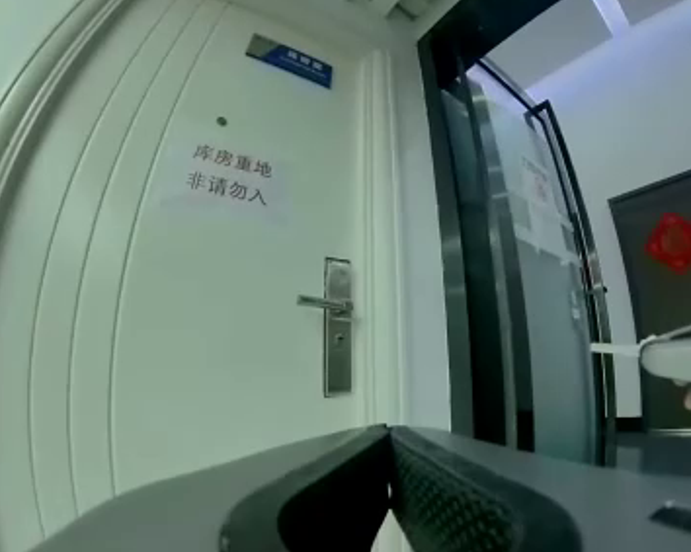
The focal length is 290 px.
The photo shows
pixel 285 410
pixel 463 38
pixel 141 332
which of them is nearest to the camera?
pixel 141 332

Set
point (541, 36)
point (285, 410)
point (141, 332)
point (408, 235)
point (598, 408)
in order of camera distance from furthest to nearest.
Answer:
point (541, 36) → point (598, 408) → point (408, 235) → point (285, 410) → point (141, 332)

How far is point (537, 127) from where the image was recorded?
1.423 meters

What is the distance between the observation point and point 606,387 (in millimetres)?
980

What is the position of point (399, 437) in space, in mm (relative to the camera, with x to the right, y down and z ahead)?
(18, 58, 96)

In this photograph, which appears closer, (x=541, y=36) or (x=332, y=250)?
(x=332, y=250)

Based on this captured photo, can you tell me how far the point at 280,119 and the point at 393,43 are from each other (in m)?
0.888

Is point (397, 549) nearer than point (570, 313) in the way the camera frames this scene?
Yes

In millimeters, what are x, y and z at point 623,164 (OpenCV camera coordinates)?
(3534, -1479, 2660)

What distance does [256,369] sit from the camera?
1.968 ft

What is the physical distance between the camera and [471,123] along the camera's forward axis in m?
0.971

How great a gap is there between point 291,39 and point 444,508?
1.256m

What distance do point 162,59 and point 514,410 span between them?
1.339 metres

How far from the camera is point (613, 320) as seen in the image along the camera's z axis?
267.6 centimetres

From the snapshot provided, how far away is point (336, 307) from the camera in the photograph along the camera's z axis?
71.3cm

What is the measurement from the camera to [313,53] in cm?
93.0

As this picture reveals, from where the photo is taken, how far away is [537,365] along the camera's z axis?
790mm

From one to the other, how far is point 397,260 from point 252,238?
0.380m

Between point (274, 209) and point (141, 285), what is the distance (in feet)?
1.118

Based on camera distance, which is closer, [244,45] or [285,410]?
[285,410]

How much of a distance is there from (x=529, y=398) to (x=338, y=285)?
2.073ft

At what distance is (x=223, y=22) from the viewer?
0.768 metres

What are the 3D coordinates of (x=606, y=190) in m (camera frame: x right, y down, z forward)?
(3.356, -1.152, 2.866)
